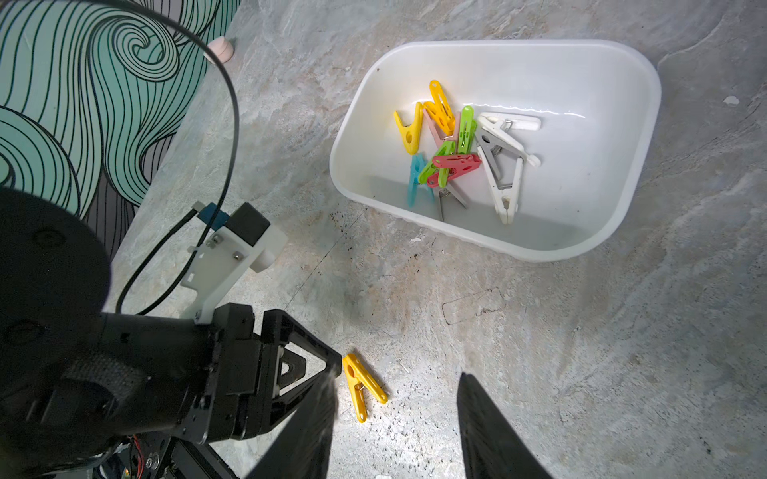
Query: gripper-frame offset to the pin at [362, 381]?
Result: left: 2.7 cm, then down: 13.9 cm, then forward: 10.7 cm
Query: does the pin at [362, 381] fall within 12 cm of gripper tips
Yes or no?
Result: no
